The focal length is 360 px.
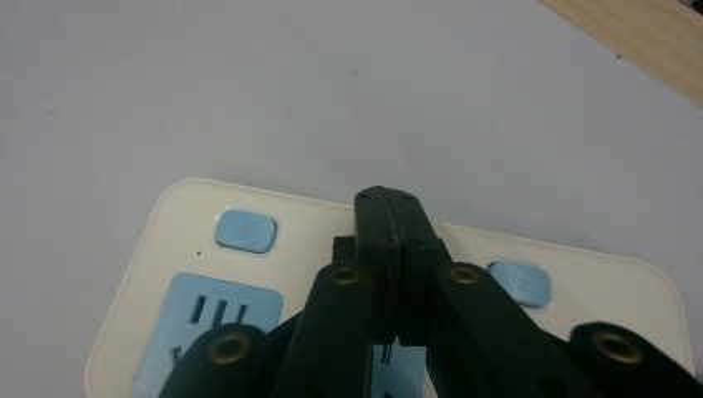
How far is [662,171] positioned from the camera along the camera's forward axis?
153mm

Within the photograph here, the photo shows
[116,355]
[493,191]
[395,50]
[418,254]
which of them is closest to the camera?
[418,254]

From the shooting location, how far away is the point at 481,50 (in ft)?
0.588

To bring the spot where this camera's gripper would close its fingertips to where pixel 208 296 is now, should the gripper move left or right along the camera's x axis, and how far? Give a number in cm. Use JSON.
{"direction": "left", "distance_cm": 4.9}

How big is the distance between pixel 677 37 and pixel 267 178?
0.217m

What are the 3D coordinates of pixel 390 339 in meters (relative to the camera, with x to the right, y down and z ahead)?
(0.009, 0.030, 0.078)

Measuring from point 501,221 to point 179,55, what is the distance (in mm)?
169

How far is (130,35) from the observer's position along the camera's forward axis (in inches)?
7.21

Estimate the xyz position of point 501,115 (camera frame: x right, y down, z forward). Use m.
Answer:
(0.069, -0.038, 0.164)

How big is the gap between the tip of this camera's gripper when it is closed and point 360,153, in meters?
0.051

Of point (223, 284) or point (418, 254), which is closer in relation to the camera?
point (418, 254)

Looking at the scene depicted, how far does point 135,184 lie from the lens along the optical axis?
0.489 ft

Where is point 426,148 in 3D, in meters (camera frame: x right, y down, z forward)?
(0.033, -0.022, 0.157)

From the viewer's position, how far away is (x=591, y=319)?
0.101m

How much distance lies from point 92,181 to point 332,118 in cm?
10.5

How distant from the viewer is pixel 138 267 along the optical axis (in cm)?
10.5

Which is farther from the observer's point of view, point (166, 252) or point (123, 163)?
point (123, 163)

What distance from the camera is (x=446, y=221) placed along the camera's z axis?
0.469 ft

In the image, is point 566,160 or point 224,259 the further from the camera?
point 566,160

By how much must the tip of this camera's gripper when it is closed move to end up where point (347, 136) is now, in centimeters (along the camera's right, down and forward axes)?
(-1.0, -3.4, 4.6)

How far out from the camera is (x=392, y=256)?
0.251ft

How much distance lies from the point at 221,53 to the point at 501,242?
0.155 meters

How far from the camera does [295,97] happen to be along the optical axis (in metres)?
0.168

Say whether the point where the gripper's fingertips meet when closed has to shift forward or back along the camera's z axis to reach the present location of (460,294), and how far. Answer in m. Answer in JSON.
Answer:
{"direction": "back", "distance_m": 0.048}

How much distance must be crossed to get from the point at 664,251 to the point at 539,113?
7.3cm

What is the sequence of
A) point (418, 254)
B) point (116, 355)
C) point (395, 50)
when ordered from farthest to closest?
point (395, 50)
point (116, 355)
point (418, 254)

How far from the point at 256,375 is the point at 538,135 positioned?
155mm
